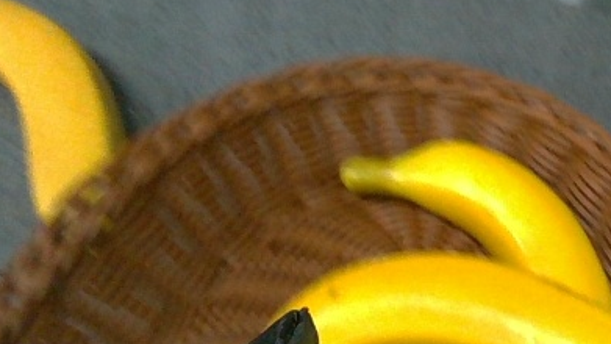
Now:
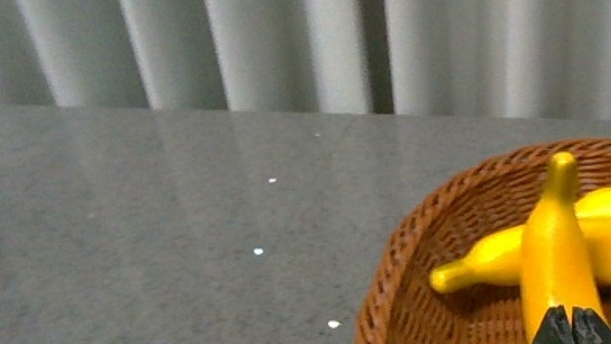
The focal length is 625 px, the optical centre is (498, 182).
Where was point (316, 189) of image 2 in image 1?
[100, 20]
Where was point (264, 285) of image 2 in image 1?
out of view
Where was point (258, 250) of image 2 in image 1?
out of view
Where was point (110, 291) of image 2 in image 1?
out of view
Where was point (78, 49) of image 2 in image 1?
out of view
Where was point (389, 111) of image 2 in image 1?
out of view
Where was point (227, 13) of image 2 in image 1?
out of view
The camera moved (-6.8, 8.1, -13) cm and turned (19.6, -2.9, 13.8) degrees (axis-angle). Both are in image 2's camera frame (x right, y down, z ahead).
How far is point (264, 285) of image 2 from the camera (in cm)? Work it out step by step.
In image 1: out of view, so can't triangulate
Estimated depth ≈ 39.8 cm
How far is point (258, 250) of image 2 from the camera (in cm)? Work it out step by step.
In image 1: out of view, so can't triangulate
Estimated depth ≈ 43.0 cm
